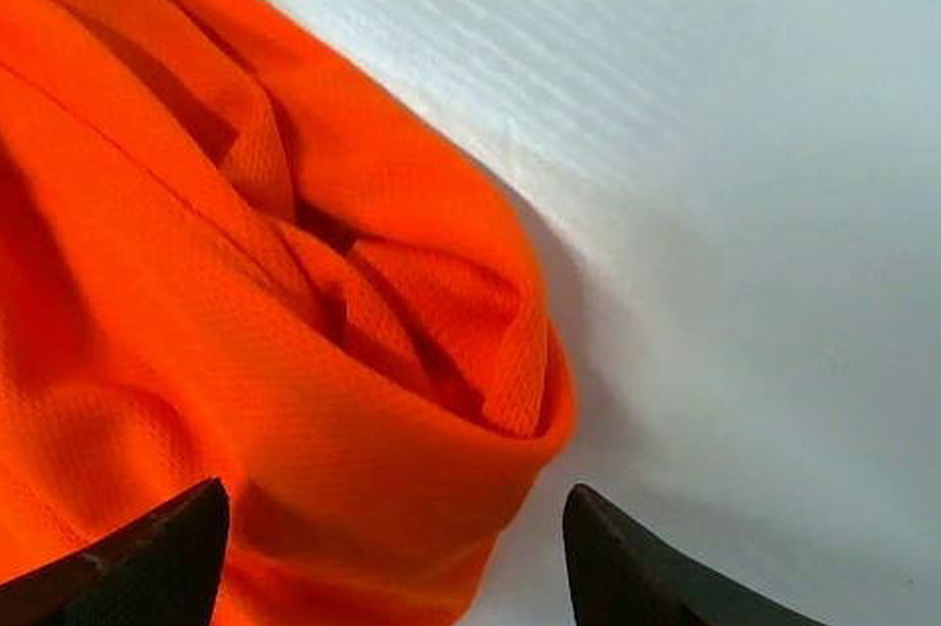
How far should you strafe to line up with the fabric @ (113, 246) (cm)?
5.7 cm to the left
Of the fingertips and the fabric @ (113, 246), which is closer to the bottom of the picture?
The fingertips
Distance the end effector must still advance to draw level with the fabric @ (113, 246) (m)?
Approx. 0.042 m
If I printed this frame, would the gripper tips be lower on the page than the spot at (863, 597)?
No
